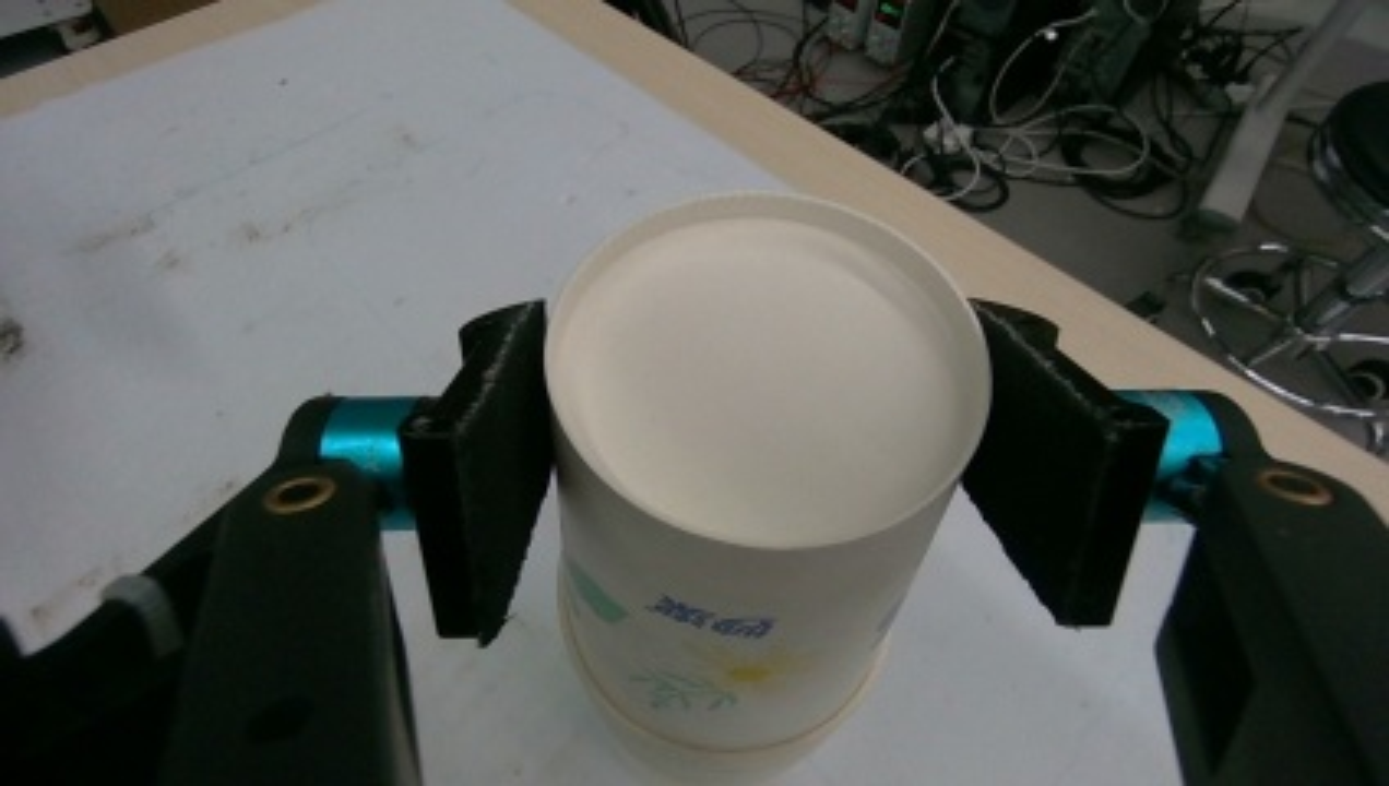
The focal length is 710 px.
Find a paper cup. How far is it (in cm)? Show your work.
Position in the image: (768, 355)
Edges: (560, 499), (959, 473)
Span in the image = √((959 - 560)² + (499 - 473)²) = 400 px
Real span ≈ 5.0 cm
Distance = focal length · real span / span in the image = 710 · 5.0 / 400 = 8.9 cm
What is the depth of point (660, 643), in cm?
9.8
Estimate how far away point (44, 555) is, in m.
0.262
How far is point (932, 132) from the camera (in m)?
1.473
